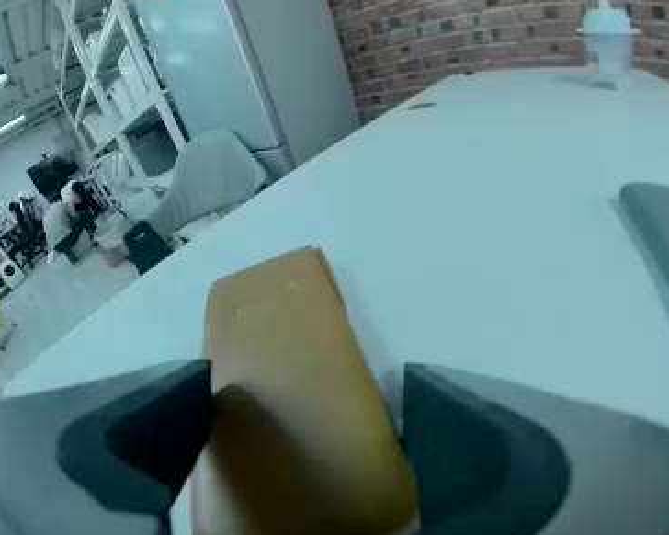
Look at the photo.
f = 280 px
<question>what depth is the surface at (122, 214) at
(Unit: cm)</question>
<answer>185.7 cm.</answer>
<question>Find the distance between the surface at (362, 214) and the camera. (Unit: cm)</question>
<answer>24.0 cm.</answer>
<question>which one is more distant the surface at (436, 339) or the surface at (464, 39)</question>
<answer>The surface at (464, 39).</answer>
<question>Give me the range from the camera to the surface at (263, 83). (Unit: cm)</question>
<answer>69.5 cm.</answer>
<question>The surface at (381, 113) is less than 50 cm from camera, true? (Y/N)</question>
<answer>N.</answer>
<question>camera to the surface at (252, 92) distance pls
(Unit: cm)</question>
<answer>69.9 cm.</answer>
